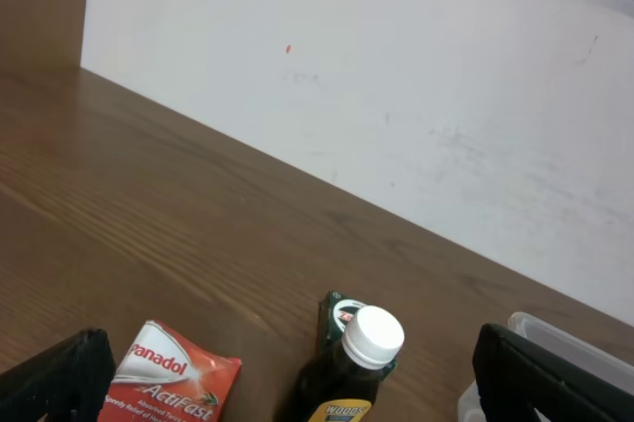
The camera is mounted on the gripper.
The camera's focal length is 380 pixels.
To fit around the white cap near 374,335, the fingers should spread 29 millimeters.
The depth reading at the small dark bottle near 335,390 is 216 millimeters.
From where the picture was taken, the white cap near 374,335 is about 203 millimeters away.
